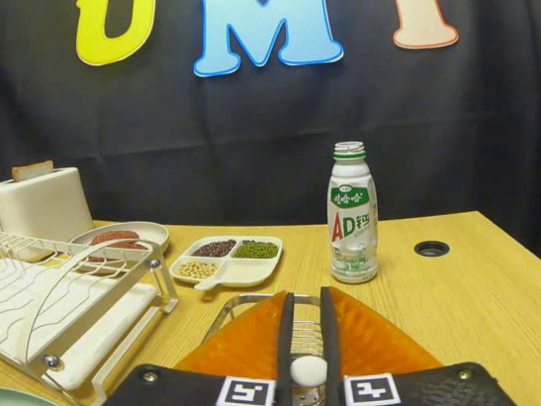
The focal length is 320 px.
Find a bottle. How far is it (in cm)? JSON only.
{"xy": [353, 195], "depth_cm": 35.7}
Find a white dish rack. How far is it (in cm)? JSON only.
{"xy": [58, 312], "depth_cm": 26.6}
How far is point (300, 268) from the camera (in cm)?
43.4
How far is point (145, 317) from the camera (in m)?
0.281
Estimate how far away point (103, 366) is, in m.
0.191
